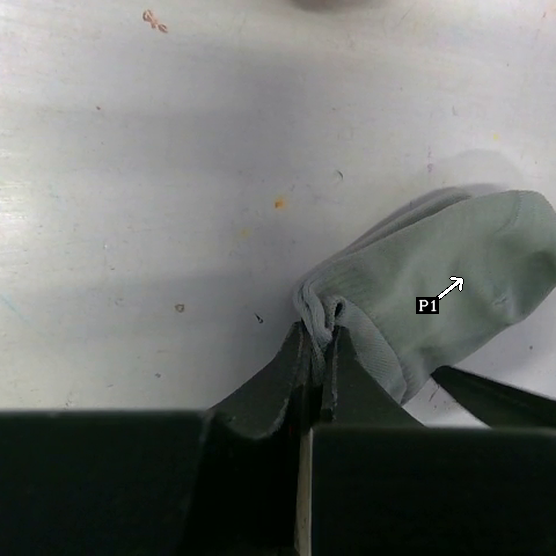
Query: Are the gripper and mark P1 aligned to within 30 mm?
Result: No
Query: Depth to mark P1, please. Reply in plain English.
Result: Close to 171 mm.
